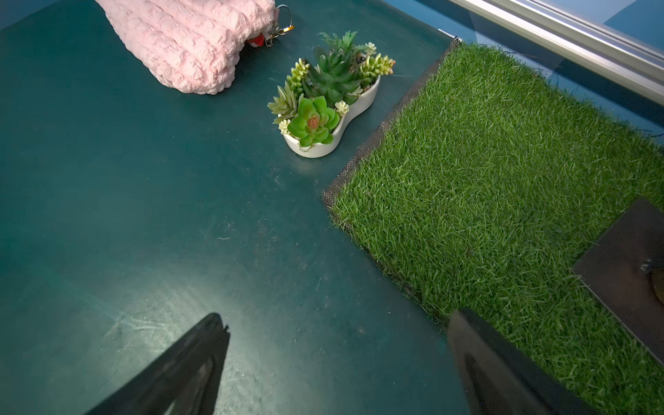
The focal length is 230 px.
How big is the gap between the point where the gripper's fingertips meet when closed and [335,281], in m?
0.163

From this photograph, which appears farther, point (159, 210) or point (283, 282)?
point (159, 210)

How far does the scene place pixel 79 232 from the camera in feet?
0.889

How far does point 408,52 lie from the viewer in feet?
1.259

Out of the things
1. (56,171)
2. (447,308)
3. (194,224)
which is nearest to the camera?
(447,308)

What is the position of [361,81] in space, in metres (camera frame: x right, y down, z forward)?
(0.037, -0.134, 0.289)

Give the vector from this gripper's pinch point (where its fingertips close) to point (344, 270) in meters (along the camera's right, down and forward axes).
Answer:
(0.014, 0.025, 0.164)

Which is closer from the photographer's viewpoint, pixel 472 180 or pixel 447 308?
pixel 447 308

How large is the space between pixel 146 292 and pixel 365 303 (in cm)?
23.4

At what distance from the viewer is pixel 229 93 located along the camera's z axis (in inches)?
13.72

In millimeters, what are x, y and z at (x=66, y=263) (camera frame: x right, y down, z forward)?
(-295, 69, 259)

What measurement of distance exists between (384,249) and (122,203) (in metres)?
0.320

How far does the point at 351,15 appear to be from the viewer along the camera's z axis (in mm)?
418

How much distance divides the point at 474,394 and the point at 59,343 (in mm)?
360

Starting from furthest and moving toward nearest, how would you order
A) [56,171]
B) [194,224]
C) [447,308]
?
[56,171] → [194,224] → [447,308]

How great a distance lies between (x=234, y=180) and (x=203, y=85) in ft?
0.424

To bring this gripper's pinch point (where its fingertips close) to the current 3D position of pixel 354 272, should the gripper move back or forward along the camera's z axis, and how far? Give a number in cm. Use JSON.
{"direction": "forward", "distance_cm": 16.3}

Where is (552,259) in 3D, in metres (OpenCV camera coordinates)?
(0.246, 0.065, 0.258)

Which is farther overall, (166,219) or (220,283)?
(166,219)

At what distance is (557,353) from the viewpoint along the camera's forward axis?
0.733 ft

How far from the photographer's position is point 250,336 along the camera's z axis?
0.770 ft

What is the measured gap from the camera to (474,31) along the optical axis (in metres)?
0.378

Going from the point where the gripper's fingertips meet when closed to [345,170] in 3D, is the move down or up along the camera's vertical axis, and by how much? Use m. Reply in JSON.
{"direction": "up", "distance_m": 0.083}

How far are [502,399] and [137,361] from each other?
0.994 feet

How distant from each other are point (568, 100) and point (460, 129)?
0.554 feet

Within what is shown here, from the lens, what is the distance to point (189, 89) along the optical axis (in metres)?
0.309

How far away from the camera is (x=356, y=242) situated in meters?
0.269
